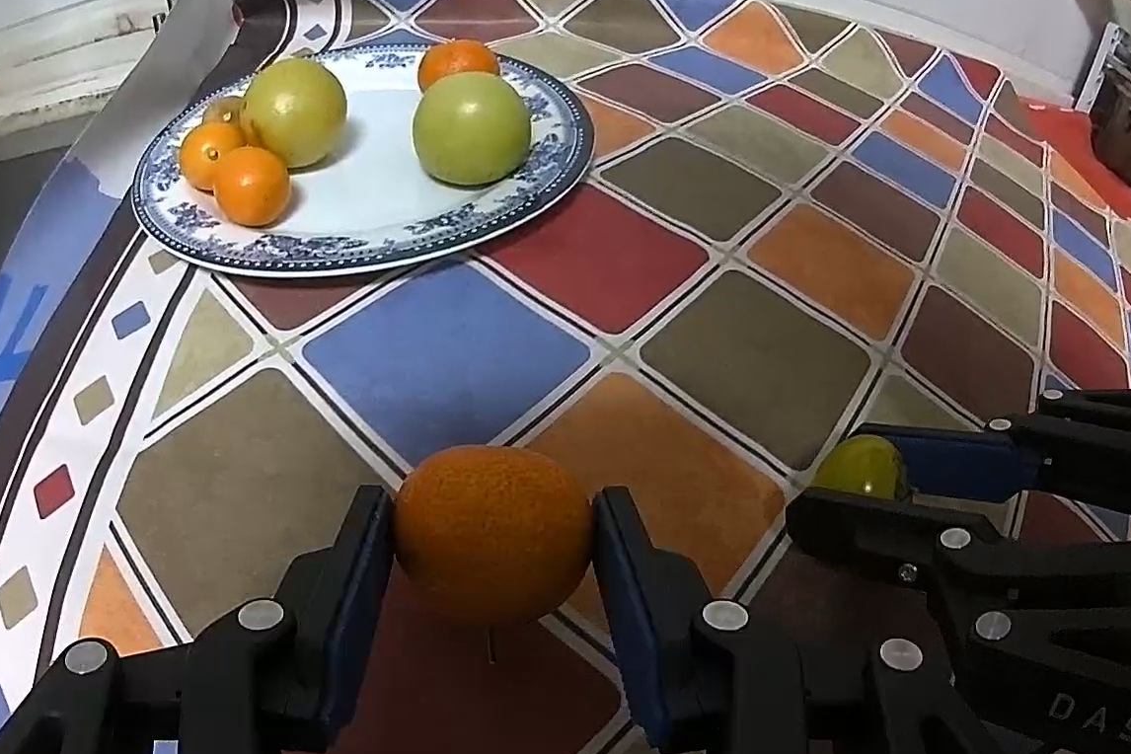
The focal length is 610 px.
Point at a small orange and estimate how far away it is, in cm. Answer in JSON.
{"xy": [451, 57], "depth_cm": 26.7}
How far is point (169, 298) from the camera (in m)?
0.200
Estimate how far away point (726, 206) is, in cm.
24.5
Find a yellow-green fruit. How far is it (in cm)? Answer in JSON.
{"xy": [868, 468], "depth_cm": 12.6}
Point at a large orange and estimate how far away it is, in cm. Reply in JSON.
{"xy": [490, 525], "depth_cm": 10.1}
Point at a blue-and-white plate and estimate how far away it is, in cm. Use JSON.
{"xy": [363, 209], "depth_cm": 23.1}
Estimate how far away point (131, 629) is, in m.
0.122
